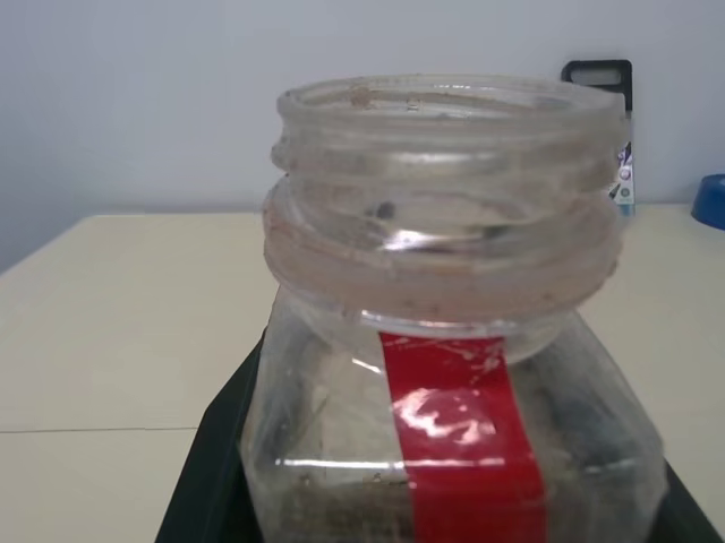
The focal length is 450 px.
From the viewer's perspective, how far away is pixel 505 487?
63 millimetres

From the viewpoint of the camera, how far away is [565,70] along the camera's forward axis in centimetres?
51.2

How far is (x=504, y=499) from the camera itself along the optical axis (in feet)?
0.206

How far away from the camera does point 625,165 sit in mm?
508

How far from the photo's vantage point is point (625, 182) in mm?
507

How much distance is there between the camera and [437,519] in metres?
0.063

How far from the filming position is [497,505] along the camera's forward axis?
0.063 meters
